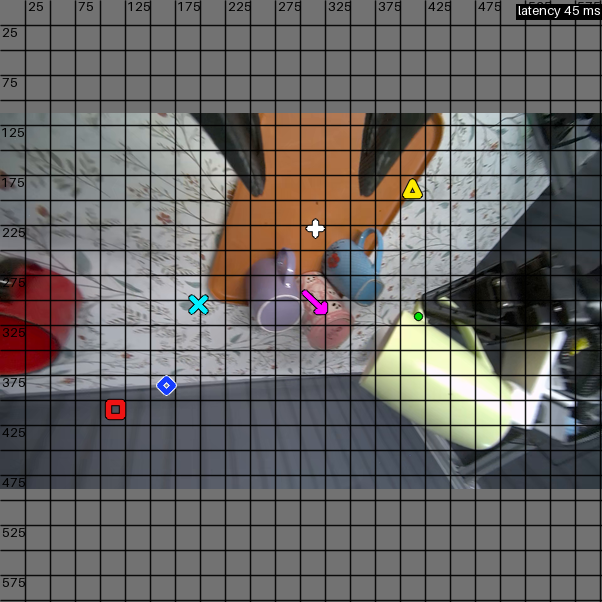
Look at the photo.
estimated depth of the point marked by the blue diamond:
445 mm
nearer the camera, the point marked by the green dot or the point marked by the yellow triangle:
The point marked by the green dot
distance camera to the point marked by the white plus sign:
354 mm
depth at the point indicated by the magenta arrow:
334 mm
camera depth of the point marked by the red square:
403 mm
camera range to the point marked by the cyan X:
359 mm
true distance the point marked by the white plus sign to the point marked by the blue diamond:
430 mm
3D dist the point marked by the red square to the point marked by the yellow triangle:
669 mm
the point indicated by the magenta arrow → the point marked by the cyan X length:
215 mm
